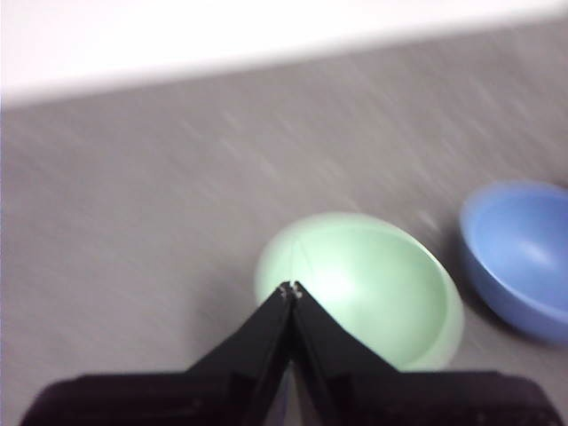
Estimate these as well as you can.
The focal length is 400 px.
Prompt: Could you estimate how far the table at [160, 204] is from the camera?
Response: In this image, the depth of the table at [160, 204] is roughly 20.1 in.

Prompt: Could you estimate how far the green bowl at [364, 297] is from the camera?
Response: In this image, the depth of the green bowl at [364, 297] is roughly 15.2 in.

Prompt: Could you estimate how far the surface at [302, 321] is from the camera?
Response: In this image, the depth of the surface at [302, 321] is roughly 4.0 in.

